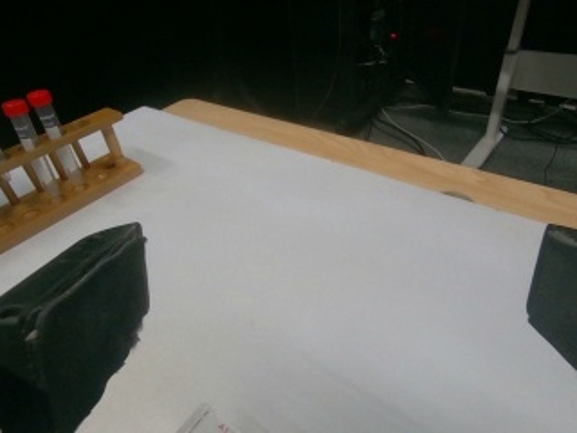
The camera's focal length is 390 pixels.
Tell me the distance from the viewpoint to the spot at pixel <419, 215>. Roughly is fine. The spot at pixel <419, 215> is at a depth of 16 in.
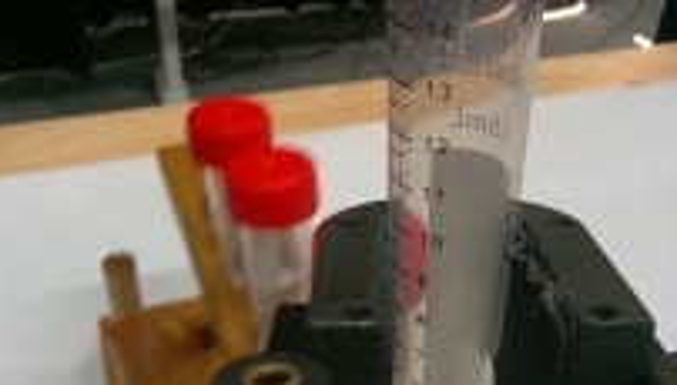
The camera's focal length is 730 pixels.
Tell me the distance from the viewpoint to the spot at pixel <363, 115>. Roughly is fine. The spot at pixel <363, 115> is at a depth of 20 in.
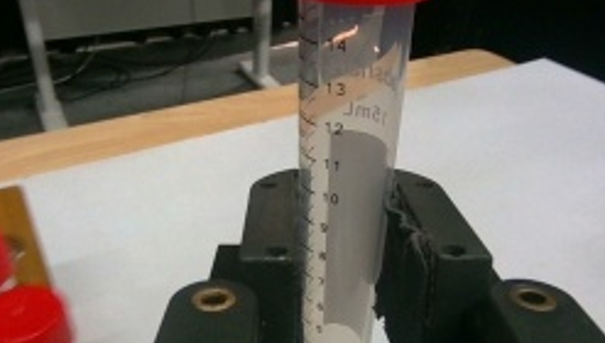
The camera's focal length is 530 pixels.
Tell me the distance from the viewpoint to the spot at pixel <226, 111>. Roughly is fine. The spot at pixel <226, 111> is at a depth of 21 in.
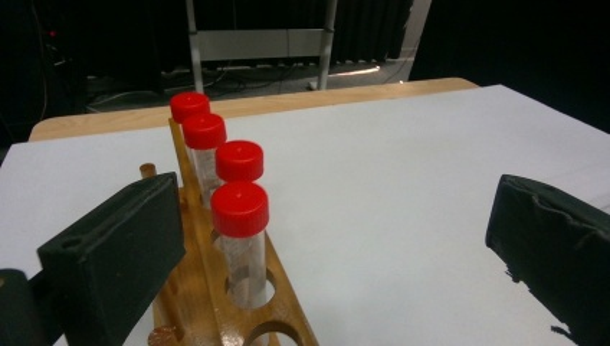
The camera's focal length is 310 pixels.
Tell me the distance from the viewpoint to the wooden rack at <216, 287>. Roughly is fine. The wooden rack at <216, 287> is at a depth of 5 in.
